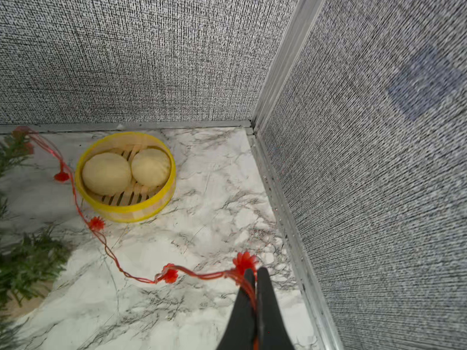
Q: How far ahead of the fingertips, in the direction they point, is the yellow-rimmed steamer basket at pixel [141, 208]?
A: ~21.7 centimetres.
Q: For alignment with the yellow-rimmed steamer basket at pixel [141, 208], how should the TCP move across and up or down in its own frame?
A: Left by 20.5 centimetres, down by 12.3 centimetres.
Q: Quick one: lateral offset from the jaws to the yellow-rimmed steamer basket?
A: Left by 20.5 centimetres.
